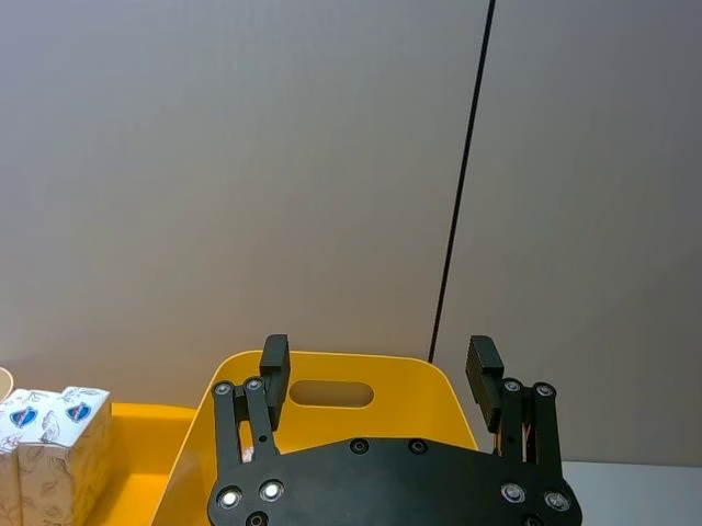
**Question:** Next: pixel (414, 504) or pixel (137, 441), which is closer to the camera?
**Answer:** Pixel (414, 504) is closer.

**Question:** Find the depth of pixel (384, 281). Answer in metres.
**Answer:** Around 0.378 m.

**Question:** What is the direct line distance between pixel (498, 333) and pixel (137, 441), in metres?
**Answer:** Close to 0.340 m.

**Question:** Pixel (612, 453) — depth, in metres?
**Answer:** Roughly 0.465 m.

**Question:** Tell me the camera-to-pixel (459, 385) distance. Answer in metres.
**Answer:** I'd say 0.423 m.

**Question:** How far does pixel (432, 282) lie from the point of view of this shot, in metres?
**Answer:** The camera is 0.379 m from pixel (432, 282).

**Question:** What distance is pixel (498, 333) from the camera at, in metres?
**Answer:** Depth: 0.401 m.

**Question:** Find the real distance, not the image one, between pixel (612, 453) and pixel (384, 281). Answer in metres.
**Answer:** Around 0.331 m, point to point.

